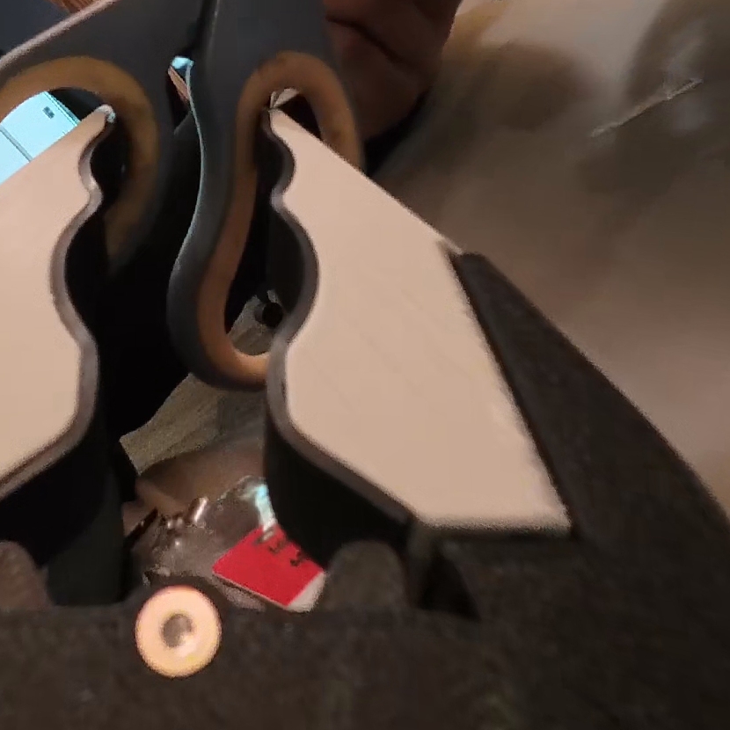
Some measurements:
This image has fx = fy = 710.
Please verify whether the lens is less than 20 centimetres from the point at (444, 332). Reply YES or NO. YES.
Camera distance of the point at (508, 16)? 28.6 centimetres, roughly.
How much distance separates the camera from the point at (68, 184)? That's 9.8 centimetres.
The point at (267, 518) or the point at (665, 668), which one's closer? The nearer one is the point at (665, 668).
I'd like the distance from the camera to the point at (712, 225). Around 15.7 centimetres.
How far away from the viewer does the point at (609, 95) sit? Around 20.7 centimetres.
